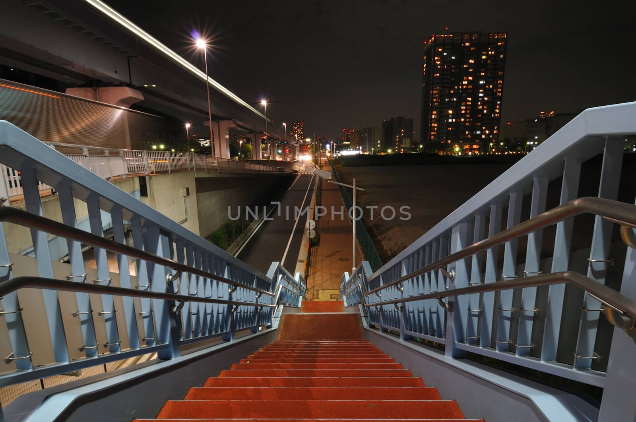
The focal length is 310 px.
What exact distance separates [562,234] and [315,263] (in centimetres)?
1636

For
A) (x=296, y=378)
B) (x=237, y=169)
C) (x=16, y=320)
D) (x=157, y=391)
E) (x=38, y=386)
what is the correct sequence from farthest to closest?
(x=237, y=169)
(x=38, y=386)
(x=296, y=378)
(x=157, y=391)
(x=16, y=320)

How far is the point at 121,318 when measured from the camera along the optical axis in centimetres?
249

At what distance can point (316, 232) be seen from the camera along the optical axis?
21297 mm

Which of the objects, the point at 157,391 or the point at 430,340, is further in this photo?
the point at 430,340

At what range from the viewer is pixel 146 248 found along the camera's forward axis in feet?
7.39

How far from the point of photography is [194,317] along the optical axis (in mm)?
3072

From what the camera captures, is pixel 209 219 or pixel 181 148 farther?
pixel 181 148

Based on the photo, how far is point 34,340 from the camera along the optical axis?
63.2 inches

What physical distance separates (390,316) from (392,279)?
0.65 metres

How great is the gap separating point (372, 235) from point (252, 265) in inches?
365

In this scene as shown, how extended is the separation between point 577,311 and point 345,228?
76.4ft

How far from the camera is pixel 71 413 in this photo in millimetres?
1418

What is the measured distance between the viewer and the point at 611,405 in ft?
3.28

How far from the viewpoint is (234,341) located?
377 cm

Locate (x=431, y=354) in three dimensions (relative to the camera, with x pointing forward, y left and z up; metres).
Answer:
(2.51, -0.91, -1.14)

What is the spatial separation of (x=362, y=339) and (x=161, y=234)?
5073mm

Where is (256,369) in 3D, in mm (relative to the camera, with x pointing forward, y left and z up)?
(3064, 596, -1547)

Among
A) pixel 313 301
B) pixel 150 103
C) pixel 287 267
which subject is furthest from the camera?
pixel 150 103

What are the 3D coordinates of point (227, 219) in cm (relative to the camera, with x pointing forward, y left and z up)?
(2134, 615, -61)

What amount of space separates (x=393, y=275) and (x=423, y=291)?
1.53 meters

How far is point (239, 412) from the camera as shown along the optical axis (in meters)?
1.93

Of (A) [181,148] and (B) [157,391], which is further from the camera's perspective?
(A) [181,148]
